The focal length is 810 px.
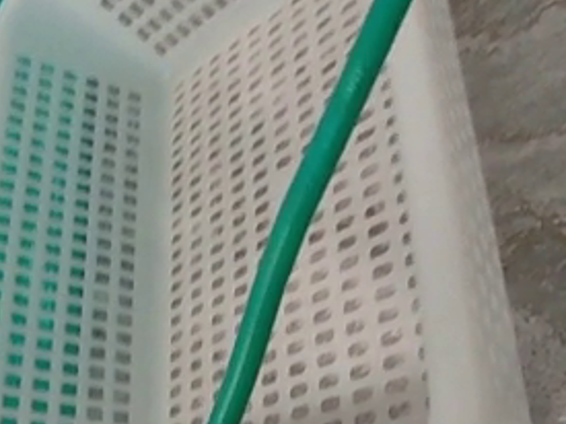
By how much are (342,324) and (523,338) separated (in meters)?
0.075

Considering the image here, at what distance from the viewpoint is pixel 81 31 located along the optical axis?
46.7 cm

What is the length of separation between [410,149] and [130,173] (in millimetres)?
277

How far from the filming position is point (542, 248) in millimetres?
291

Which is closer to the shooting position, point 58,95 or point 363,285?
point 363,285

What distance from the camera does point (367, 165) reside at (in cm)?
35.2

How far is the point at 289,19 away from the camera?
0.428 m

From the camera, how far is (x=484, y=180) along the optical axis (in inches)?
12.50

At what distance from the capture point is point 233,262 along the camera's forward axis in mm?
390

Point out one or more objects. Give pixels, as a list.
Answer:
- green cable (348, 122)

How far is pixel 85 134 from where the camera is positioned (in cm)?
45.1

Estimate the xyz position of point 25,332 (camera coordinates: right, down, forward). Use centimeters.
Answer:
(-12.5, 5.8, 37.6)

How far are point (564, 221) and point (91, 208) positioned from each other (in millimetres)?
245

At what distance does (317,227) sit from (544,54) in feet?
0.373

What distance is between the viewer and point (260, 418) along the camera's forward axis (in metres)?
0.342

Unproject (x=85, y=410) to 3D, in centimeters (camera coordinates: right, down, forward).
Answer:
(-9.5, 9.6, 37.4)

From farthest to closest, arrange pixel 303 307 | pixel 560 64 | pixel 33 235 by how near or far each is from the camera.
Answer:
pixel 33 235 → pixel 303 307 → pixel 560 64
